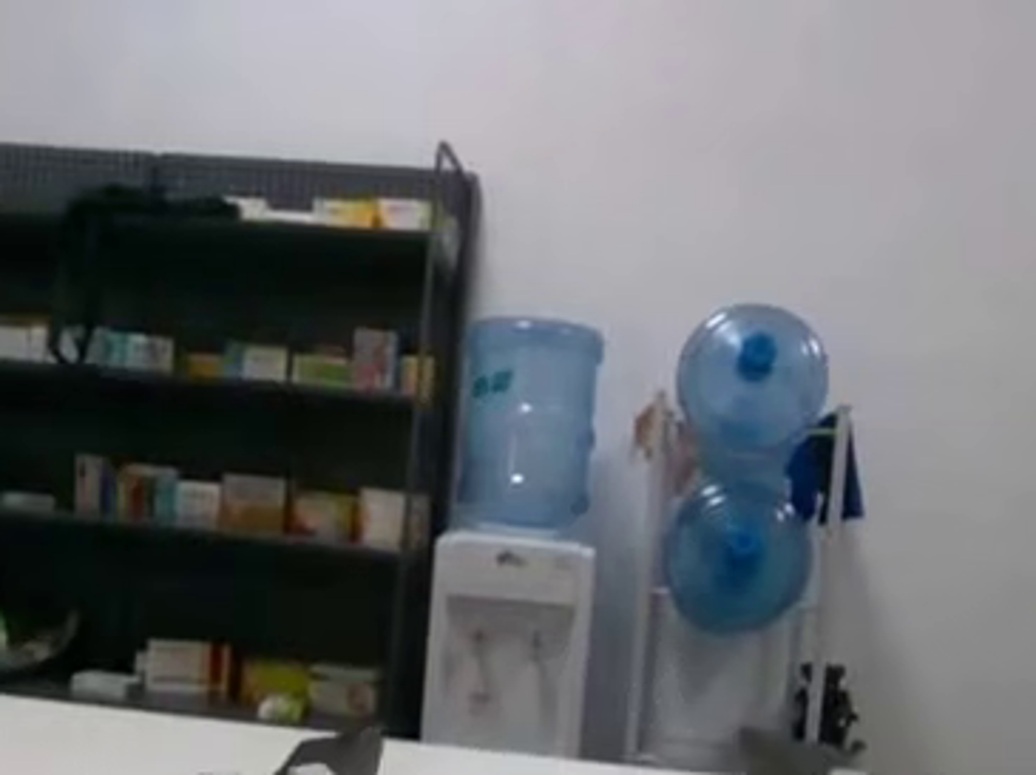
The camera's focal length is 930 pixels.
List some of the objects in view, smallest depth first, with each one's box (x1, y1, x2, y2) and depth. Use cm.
- blue water jug: [664, 480, 812, 633]; 158.0 cm
- blue water jug: [676, 304, 829, 483]; 159.8 cm
- white water dispenser: [423, 531, 593, 758]; 173.9 cm
- blue water jug: [457, 318, 605, 531]; 176.0 cm
- small cardboard box: [358, 488, 406, 551]; 187.3 cm
- small cardboard box: [352, 326, 400, 392]; 195.8 cm
- small cardboard box: [292, 349, 352, 386]; 198.5 cm
- small cardboard box: [224, 343, 290, 383]; 199.6 cm
- small cardboard box: [287, 491, 358, 542]; 204.0 cm
- small cardboard box: [221, 474, 287, 534]; 204.2 cm
- white bottle rack: [622, 392, 852, 769]; 207.4 cm

